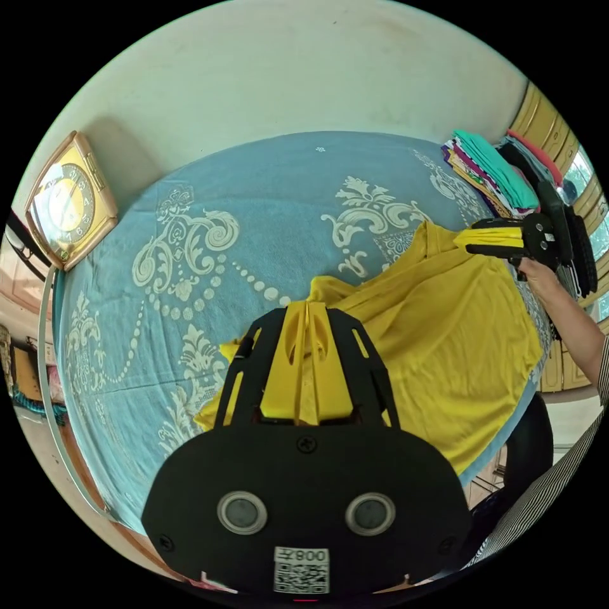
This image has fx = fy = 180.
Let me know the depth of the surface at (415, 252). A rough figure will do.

About 16 in.

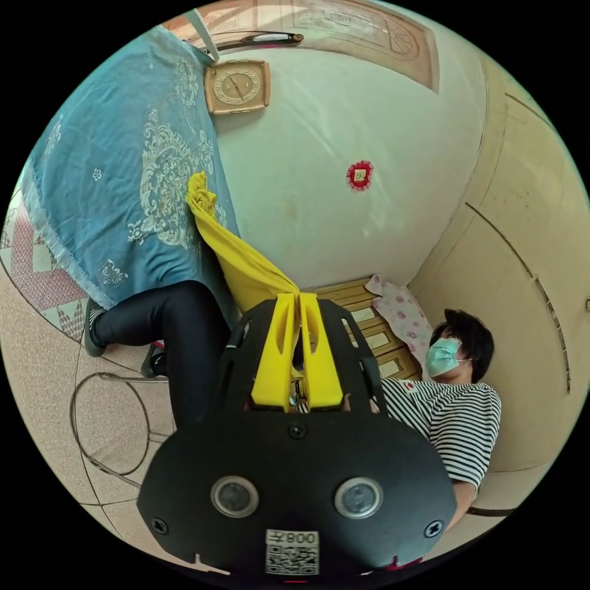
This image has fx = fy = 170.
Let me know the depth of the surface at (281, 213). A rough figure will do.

About 81 in.

